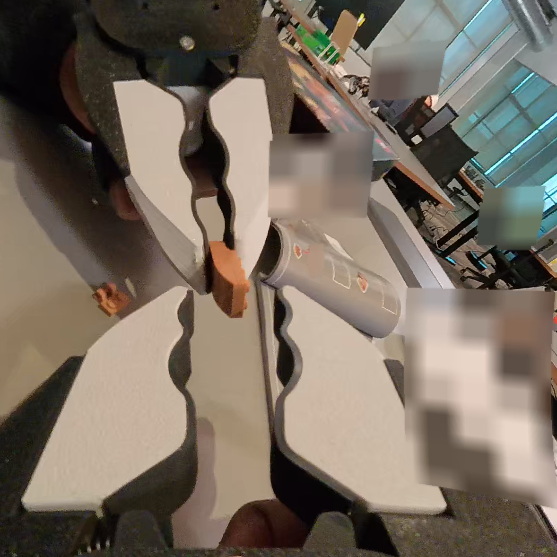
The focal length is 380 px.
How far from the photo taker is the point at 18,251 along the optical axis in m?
0.169

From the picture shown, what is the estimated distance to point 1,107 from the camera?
0.752 ft

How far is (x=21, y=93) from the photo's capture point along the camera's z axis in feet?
0.797

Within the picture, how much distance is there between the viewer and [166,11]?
170mm

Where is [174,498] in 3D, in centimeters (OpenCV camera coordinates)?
(-2.0, 4.3, 6.7)

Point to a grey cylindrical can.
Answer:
(336, 282)

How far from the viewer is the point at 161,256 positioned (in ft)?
0.774

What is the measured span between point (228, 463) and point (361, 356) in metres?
0.110

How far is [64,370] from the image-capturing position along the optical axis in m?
0.081

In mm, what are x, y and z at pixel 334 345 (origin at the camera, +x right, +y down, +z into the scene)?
(13, 19, 99)

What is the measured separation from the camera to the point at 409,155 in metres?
3.080

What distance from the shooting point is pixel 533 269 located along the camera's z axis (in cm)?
417.3
